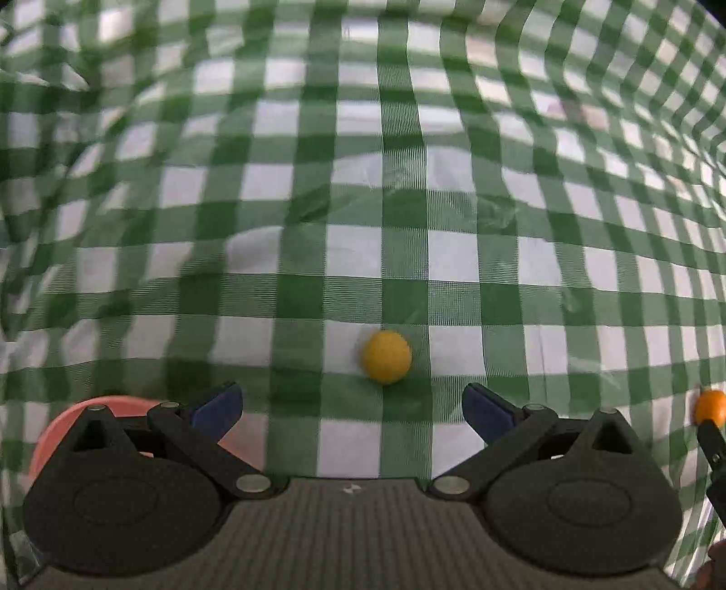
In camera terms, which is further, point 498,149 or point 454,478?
point 498,149

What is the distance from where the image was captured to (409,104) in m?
0.234

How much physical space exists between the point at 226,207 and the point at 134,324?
0.098m

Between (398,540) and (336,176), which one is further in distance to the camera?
(336,176)

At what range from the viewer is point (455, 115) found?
0.231 m

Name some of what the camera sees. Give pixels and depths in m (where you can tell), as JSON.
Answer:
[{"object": "pink plate", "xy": [55, 427]}, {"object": "small yellow fruit", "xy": [387, 356], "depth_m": 0.175}]

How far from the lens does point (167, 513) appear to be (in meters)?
0.045

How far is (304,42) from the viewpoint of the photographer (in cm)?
23.2

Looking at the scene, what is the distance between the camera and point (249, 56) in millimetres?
228

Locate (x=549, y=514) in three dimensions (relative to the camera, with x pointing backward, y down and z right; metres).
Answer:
(-0.045, 0.038, 0.035)

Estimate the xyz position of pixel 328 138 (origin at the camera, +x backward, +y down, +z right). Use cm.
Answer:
(-22.3, -11.9, -1.9)

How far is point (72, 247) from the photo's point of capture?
189 mm

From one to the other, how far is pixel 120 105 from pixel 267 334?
277 mm

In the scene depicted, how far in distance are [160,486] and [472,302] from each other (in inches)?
7.40

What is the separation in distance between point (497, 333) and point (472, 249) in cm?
5.6

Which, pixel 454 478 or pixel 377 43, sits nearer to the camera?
pixel 454 478

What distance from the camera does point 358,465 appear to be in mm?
170

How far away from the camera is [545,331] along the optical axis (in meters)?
0.193
